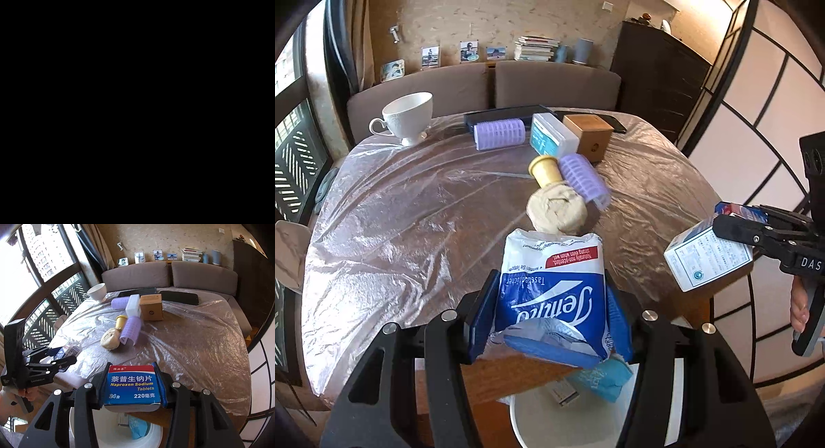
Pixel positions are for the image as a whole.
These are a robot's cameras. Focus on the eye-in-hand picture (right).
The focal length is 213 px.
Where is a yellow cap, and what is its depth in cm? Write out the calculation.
Position in the image: (545, 169)
Edges: (531, 176), (558, 166)
Span in the image = √((558 - 531)² + (176 - 166)²) = 29 px
True span ≈ 3.1 cm
Depth = focal length × true span / span in the image = 213 × 3.1 / 29 = 22.8 cm
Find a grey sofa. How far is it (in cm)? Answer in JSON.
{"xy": [557, 81], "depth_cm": 110.0}
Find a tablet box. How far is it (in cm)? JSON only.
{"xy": [705, 258], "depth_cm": 14.4}
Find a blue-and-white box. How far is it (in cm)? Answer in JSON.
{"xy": [551, 135], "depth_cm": 22.8}
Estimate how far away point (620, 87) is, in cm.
130.3
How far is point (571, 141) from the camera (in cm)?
22.5
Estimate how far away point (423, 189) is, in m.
0.21
